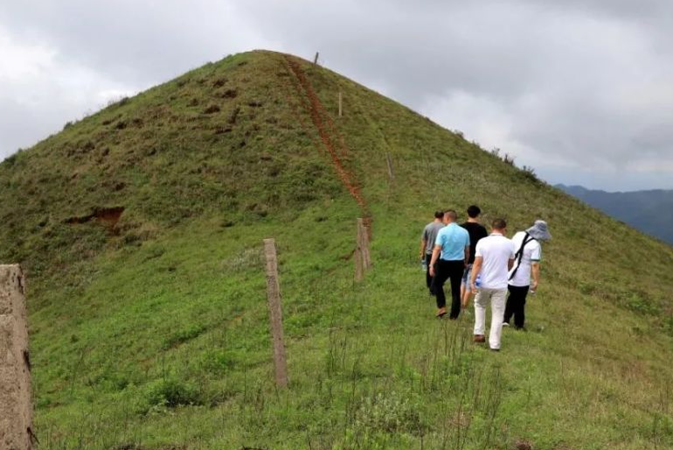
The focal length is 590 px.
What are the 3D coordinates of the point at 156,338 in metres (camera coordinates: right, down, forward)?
(-4.89, 3.08, 16.02)

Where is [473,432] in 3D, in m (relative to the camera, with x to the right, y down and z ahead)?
(1.49, 2.25, 6.40)

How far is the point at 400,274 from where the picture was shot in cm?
1667

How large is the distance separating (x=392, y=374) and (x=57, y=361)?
39.4 ft

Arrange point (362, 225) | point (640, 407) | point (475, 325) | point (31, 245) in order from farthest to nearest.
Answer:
point (31, 245) > point (362, 225) > point (475, 325) > point (640, 407)

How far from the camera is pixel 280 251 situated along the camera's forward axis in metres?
23.2

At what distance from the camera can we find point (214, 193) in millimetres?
30761

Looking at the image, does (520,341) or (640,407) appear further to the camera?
(520,341)

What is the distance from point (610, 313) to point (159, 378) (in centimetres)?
1169

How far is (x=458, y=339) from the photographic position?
414 inches

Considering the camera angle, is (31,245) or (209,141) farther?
(209,141)

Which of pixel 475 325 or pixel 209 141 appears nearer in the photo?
pixel 475 325

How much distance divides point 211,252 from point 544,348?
1681cm

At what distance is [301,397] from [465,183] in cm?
2485

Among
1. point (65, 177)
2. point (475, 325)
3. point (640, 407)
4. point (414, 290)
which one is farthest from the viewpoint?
point (65, 177)

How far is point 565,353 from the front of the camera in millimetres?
10671

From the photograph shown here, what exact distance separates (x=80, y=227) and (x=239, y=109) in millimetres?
13002

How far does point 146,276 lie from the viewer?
78.6ft

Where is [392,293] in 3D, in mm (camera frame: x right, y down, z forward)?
(1405, 1710, 14715)

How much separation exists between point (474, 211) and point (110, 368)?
31.1 feet

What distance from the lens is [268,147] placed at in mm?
34038

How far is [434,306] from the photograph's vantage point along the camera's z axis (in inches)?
520

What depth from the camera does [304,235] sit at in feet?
81.2
